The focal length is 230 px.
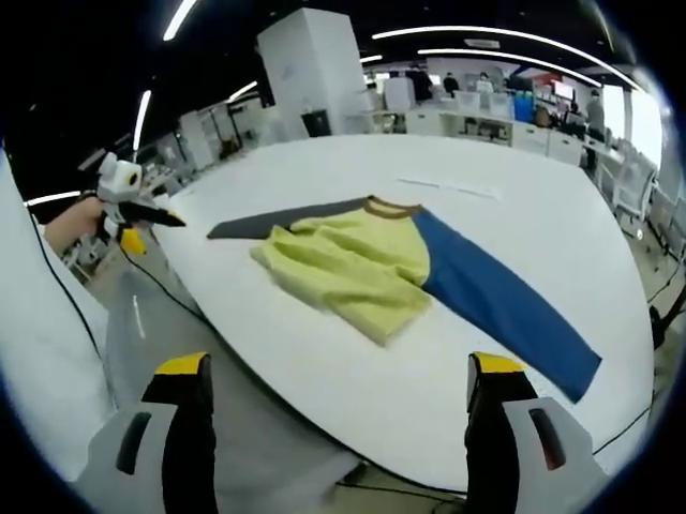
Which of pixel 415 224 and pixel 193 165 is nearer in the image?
pixel 415 224

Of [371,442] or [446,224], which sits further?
[446,224]

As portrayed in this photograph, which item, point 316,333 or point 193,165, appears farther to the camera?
point 193,165

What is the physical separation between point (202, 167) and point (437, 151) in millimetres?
6037

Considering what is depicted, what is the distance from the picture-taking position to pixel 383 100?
2.17 m

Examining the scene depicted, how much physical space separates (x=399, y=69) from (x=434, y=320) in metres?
5.79

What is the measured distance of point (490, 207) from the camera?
16.41 inches

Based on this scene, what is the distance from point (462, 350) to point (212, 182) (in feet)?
4.75

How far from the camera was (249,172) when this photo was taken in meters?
1.07

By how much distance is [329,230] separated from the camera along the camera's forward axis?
16.66 inches

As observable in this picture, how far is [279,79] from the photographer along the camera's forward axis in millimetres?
2492

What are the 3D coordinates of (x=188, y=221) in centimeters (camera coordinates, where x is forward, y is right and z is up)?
(76.7, -61.2, 14.7)

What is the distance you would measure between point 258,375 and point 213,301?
19.4 centimetres

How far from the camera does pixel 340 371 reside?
0.24 m

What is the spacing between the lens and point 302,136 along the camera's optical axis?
296.3 cm

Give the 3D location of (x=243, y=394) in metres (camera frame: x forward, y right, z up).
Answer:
(0.252, -0.132, -0.190)

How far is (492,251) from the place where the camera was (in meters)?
0.32

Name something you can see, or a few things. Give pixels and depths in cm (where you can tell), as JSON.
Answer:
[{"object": "table", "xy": [536, 203]}, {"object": "grey sleeve", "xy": [273, 223]}, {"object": "blue sleeve", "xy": [498, 311], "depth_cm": 23.9}]
